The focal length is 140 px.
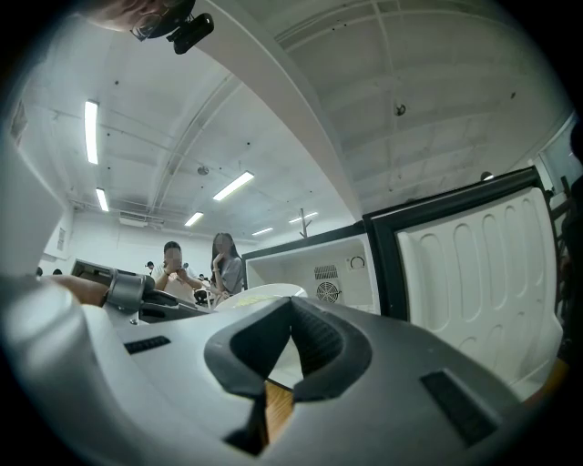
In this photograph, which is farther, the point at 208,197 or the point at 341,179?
the point at 208,197

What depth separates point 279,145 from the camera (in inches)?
105.18

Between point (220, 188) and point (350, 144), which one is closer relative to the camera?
point (350, 144)

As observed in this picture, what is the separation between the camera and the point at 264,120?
2054 millimetres

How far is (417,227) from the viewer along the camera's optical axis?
15.1cm

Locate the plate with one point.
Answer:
[259,294]

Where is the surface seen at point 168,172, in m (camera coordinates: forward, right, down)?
(2.337, -2.767, -1.312)

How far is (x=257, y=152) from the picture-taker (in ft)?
9.087

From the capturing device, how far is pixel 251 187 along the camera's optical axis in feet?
12.961

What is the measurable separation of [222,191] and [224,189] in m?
0.093

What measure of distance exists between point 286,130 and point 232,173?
5.707 ft

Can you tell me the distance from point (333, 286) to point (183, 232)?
604.5cm

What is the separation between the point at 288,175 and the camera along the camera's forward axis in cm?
370.3

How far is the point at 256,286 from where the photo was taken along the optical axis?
433 millimetres

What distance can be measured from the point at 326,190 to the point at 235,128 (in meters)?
3.523

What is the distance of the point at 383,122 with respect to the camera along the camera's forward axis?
211.6 cm

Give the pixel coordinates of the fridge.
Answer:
[337, 265]

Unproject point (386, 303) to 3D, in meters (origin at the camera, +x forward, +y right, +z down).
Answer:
(0.160, 0.136, 0.105)

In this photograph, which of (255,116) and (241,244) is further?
(241,244)
